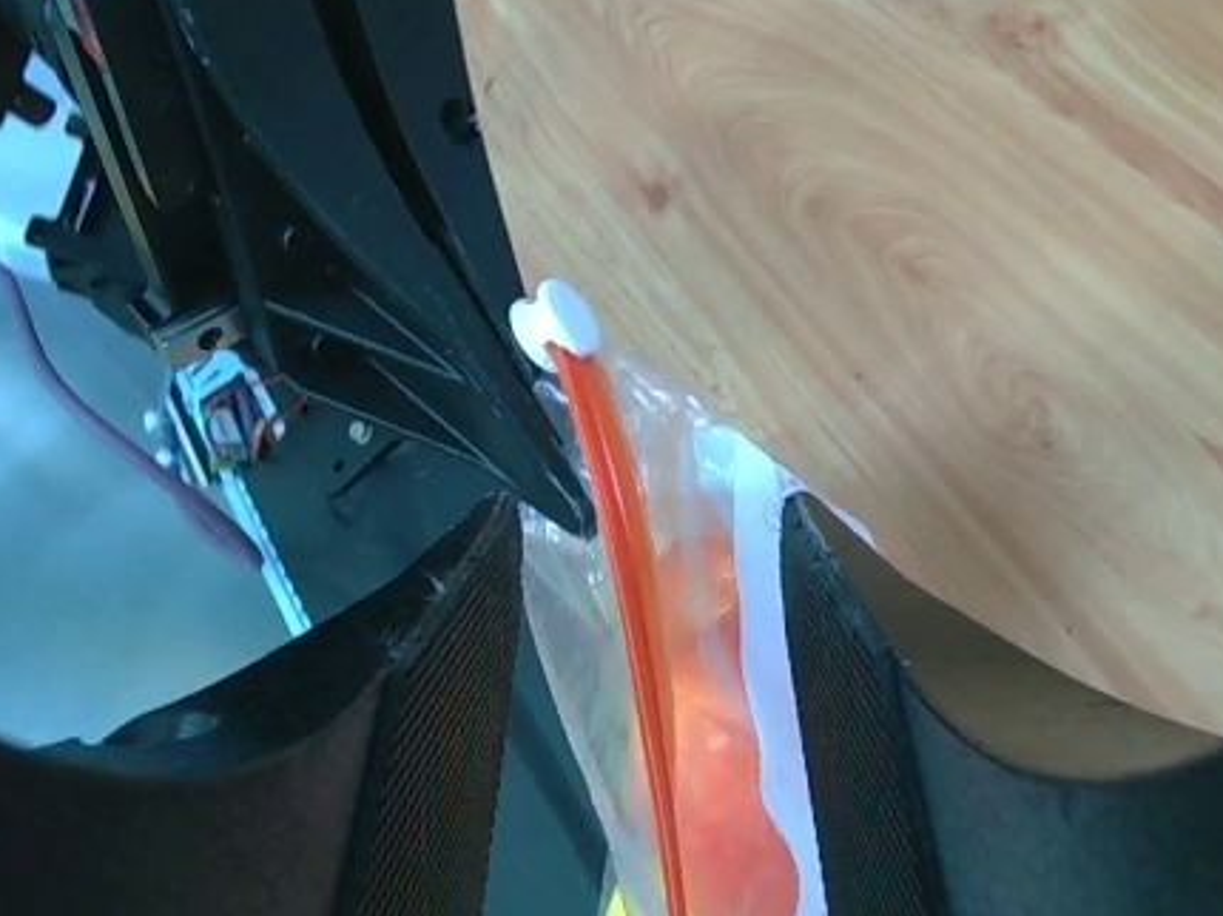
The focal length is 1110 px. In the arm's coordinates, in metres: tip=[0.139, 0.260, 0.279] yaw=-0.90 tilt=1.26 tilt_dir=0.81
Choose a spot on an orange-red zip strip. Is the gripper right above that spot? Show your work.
Orange-red zip strip: at (618, 516)
Where the gripper would land: (966, 686)
Offset right in the image ~ -0.023 m
Offset up in the image ~ 0.011 m
Image right, in the arm's axes = (cos(yaw), sin(yaw)) = (cos(-0.90), sin(-0.90)) = (0.622, -0.783)
Image up, in the arm's axes = (-sin(yaw), cos(yaw)) = (0.783, 0.622)
Move = offset right * image right + offset up * image up = -0.023 * (0.622, -0.783) + 0.011 * (0.783, 0.622) = (-0.006, 0.025) m
New position = tip + move = (0.139, 0.260) + (-0.006, 0.025) = (0.133, 0.285) m
Distance to move = sqrt((-0.006)**2 + 0.025**2) = 0.026 m
Lined up (within 0.02 m)? 0.026 >= 0.02, so no
